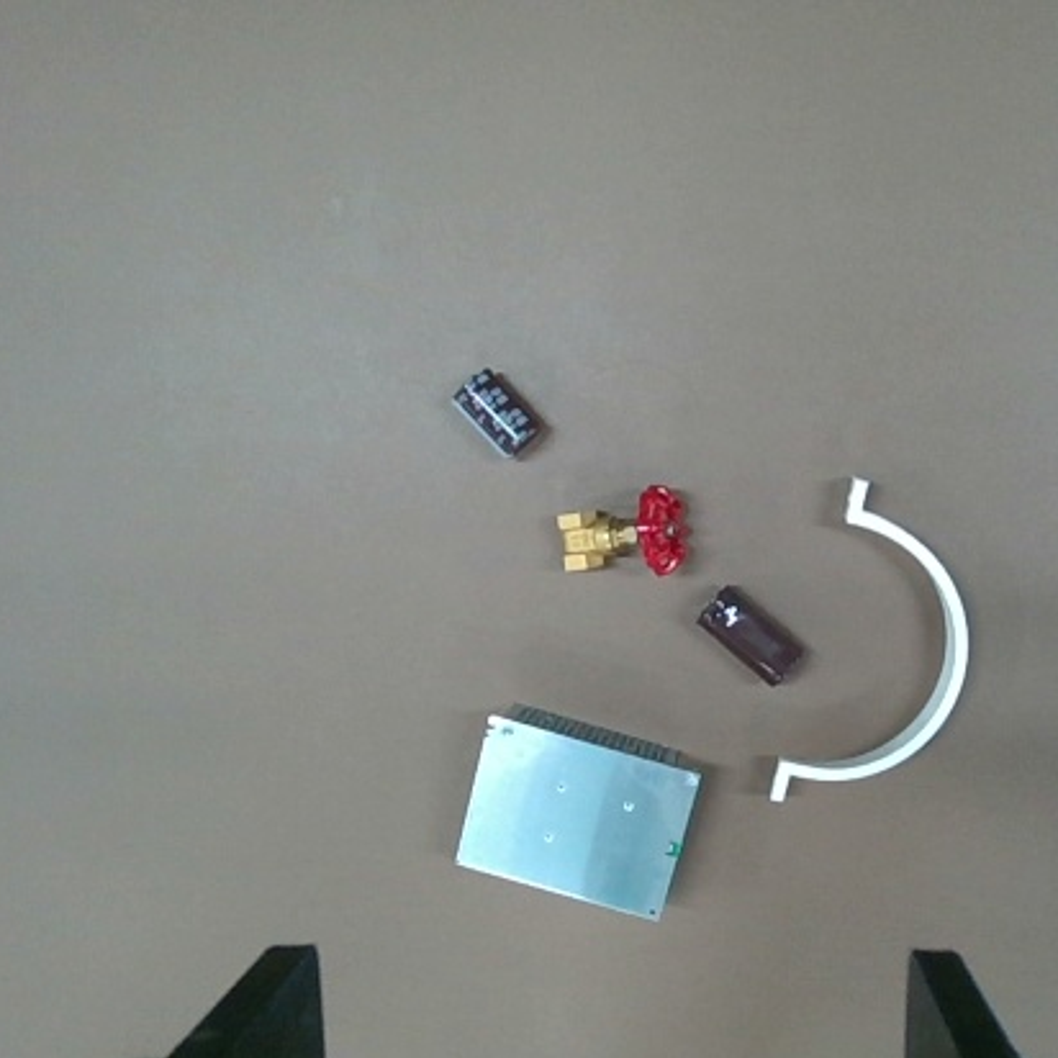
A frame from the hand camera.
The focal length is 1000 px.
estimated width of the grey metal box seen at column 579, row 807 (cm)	13
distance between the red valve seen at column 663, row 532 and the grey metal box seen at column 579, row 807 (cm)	17
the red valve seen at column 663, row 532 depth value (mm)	562
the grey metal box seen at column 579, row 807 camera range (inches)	23
